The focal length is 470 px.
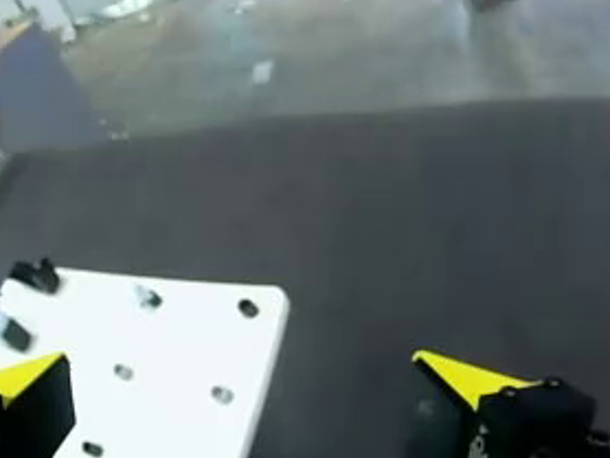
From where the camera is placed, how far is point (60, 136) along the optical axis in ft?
4.157

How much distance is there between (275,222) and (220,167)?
9.6cm

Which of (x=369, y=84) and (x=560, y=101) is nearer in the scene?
(x=560, y=101)

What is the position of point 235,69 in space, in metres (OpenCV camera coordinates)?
(-0.306, -0.724, 2.001)

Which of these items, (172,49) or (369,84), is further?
(172,49)

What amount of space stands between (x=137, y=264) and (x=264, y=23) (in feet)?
7.099

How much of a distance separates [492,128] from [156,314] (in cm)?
29.2

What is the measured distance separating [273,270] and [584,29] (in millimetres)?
1755

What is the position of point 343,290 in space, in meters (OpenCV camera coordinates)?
(0.025, 0.040, 0.299)

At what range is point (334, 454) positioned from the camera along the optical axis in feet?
0.769

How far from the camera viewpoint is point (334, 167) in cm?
36.9

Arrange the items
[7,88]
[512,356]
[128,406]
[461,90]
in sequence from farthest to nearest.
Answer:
1. [461,90]
2. [7,88]
3. [128,406]
4. [512,356]

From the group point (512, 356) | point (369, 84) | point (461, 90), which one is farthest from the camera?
point (369, 84)

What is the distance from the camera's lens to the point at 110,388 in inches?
11.56

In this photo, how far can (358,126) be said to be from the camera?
39.1 cm

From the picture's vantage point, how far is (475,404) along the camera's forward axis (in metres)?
0.082

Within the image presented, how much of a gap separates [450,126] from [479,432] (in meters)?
0.313

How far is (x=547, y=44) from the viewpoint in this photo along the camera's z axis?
1.459 m

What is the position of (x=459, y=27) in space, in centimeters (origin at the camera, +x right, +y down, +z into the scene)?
(64.6, -80.6, 169.4)

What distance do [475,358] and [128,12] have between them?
369.1 cm

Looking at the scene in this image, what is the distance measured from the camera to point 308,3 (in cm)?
223.6

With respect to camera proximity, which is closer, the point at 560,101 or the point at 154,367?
the point at 154,367

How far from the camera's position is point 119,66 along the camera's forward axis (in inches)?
97.18
